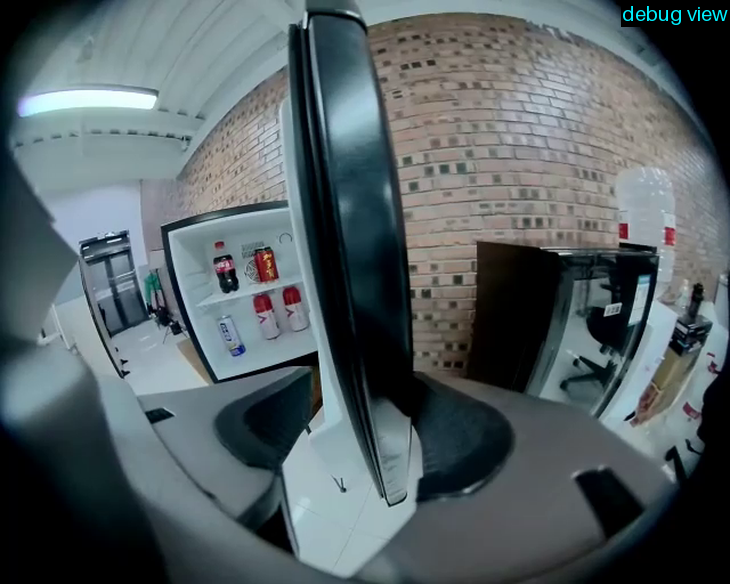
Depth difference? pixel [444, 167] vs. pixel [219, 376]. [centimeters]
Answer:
22.3 centimetres
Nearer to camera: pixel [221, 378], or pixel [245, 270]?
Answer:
Pixel [221, 378]
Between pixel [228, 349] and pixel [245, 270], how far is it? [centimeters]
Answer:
27.6 centimetres
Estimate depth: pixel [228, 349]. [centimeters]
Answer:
46.7 centimetres
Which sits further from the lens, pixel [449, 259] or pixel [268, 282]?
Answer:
Pixel [449, 259]
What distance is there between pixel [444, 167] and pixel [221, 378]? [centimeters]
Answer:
110.5 centimetres
